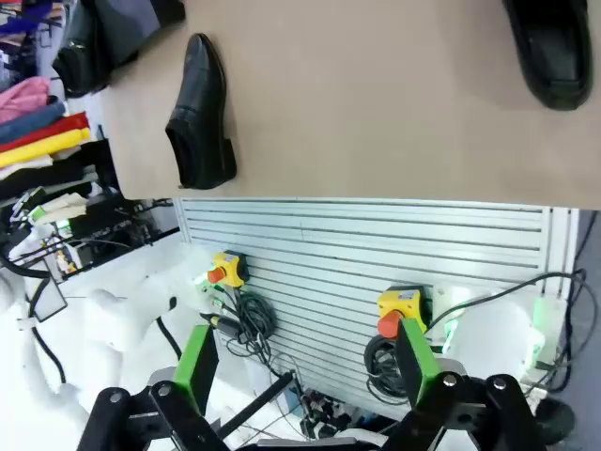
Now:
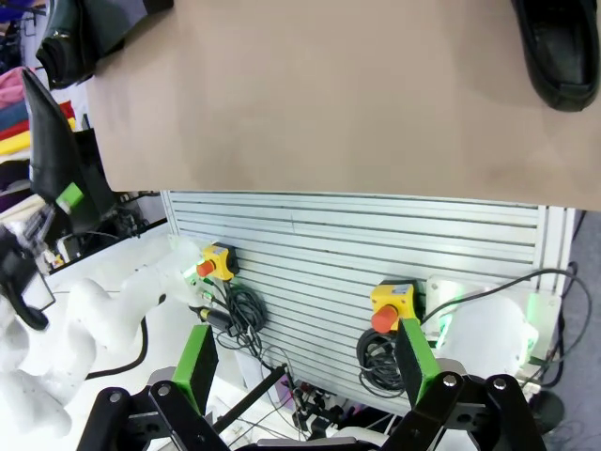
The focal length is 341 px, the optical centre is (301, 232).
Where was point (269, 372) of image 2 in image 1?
[277, 379]
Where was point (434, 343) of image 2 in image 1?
[440, 348]
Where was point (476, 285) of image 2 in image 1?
[482, 289]
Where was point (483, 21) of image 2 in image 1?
[479, 26]
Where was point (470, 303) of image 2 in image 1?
[475, 307]
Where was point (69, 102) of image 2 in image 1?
[83, 113]
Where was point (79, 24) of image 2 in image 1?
[94, 35]
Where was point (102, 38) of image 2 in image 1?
[116, 49]
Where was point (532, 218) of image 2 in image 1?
[537, 222]
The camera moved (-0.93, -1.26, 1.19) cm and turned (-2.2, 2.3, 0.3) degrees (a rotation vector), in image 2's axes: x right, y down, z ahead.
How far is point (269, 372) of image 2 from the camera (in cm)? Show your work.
In image 1: (277, 379)
Lens distortion: too large to triangulate
Estimated depth ≈ 103.3 cm
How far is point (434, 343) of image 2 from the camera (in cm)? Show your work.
In image 1: (440, 348)
Lens distortion: too large to triangulate
Estimated depth ≈ 57.8 cm
